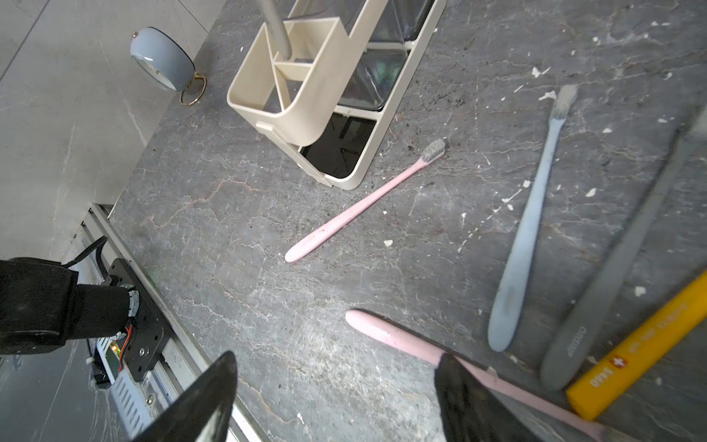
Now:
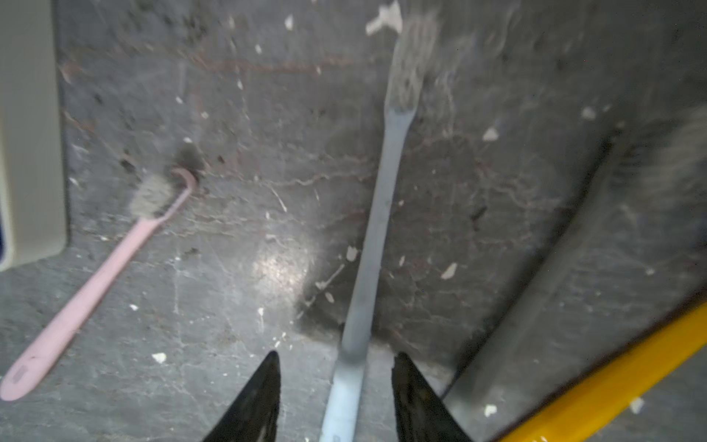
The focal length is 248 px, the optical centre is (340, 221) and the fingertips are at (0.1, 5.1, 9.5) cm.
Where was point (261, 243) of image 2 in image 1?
[472, 179]
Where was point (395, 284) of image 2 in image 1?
[554, 199]
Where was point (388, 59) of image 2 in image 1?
[550, 106]
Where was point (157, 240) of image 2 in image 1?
[412, 178]
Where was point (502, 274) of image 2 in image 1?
[628, 194]
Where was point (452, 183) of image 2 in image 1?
[587, 150]
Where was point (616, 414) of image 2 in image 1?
out of view
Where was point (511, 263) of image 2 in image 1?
[633, 187]
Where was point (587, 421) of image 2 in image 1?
out of view
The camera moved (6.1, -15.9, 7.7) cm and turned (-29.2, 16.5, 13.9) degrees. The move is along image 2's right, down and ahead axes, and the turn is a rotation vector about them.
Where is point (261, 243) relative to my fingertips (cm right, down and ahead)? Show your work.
Match in image 1: (472, 179)
Lens distortion: small
Without the rotation = (472, 179) rotated by (29.2, -16.5, -13.9) degrees = (381, 6)
Parallax in y = 6 - 243 = -237 px
Pixels from centre = 6 - 221 = -215 px
Depth = (focal length * move down - pixels from centre * move ahead) / parallax = (248 * (-15.9) - (-215) * 7.7) / (-237) = (-3943.2 - (-1655.5)) / (-237) = -2287.7 / (-237) = 9.7 cm
Right of the camera = (x - centre x) * depth / focal length = (261 - 340) * 9.7 / 248 = -3.1 cm
Down from the camera = (y - centre y) * depth / focal length = (243 - 221) * 9.7 / 248 = 0.9 cm
From the fingertips = (right, down, depth) - fingertips = (-3.1, 0.9, 9.7) - (0.1, 5.1, 9.5) = (-3.2, -4.2, 0.2) cm
Between the fingers? no
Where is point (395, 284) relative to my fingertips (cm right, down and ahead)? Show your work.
Match in image 1: (554, 199)
Lens distortion: small
Without the rotation = (554, 199) rotated by (29.2, -16.5, -13.9) degrees = (458, 23)
Parallax in y = 23 - 284 = -261 px
Pixels from centre = 23 - 221 = -198 px
Depth = (focal length * move down - pixels from centre * move ahead) / parallax = (248 * (-15.9) - (-198) * 7.7) / (-261) = (-3943.2 - (-1524.6)) / (-261) = -2418.6 / (-261) = 9.3 cm
Right of the camera: about 2.1 cm
Down from the camera: about 2.2 cm
From the fingertips = (right, down, depth) - fingertips = (2.1, 2.2, 9.3) - (0.1, 5.1, 9.5) = (2.0, -2.9, -0.2) cm
Between the fingers? no
